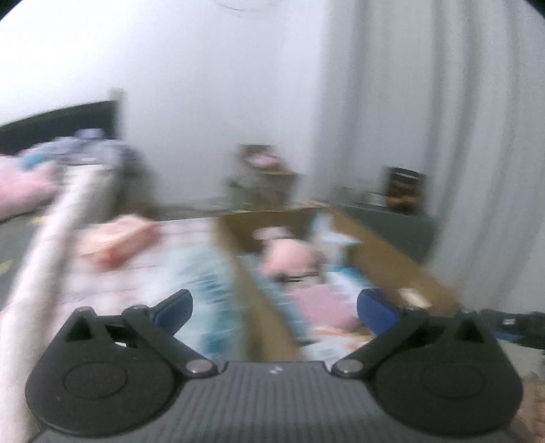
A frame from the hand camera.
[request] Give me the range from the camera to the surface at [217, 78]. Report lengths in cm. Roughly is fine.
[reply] 168 centimetres.
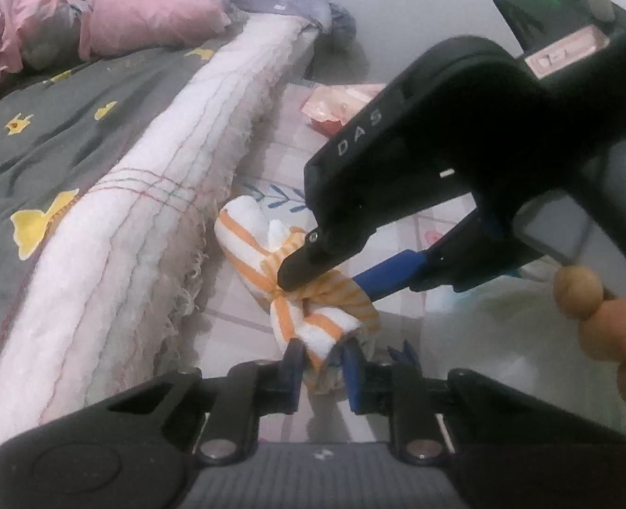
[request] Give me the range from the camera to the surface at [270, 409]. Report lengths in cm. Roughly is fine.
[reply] 10 centimetres.
